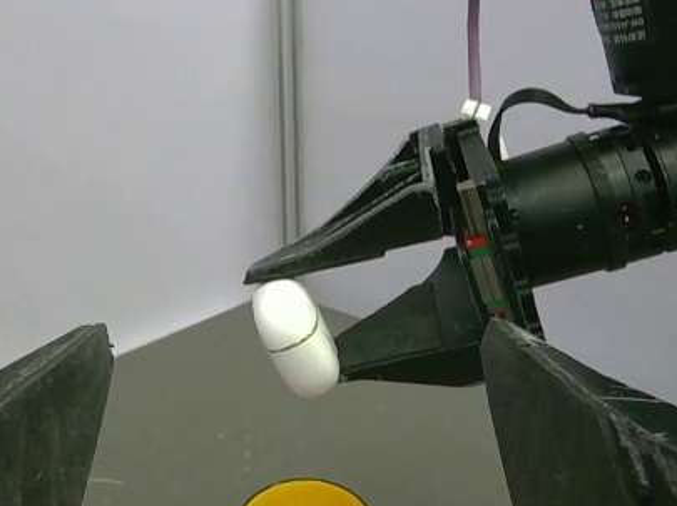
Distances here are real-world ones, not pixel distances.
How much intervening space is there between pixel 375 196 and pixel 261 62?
0.711 meters

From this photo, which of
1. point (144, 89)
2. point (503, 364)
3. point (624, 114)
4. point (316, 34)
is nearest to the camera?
point (503, 364)

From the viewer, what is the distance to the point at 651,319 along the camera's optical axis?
741 mm

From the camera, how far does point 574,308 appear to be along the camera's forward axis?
0.794 m

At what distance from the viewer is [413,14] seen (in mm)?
827

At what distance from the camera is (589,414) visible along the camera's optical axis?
96mm

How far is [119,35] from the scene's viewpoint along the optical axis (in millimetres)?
758

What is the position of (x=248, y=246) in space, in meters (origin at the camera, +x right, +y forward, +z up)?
(-0.140, 0.996, 0.010)

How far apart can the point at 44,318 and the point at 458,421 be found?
0.487 meters

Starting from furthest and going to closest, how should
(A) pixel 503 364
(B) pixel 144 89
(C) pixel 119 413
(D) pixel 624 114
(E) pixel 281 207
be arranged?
(E) pixel 281 207
(B) pixel 144 89
(C) pixel 119 413
(D) pixel 624 114
(A) pixel 503 364

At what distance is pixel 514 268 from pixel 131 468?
47.0 centimetres

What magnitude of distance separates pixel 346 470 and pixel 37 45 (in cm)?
54.6

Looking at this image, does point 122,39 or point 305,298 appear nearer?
point 305,298

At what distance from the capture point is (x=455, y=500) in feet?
1.860

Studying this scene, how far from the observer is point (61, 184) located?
736mm

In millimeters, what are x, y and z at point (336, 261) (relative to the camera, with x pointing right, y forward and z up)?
(-1, 253, -3)

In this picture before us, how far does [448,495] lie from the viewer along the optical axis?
0.571m

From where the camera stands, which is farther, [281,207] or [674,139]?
[281,207]

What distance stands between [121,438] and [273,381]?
187 mm

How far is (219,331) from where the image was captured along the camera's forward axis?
88.1cm

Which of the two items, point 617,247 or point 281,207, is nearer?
point 617,247

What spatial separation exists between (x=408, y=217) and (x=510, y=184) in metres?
0.053

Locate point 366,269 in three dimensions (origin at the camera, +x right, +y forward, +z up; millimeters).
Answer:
(40, 975, -25)
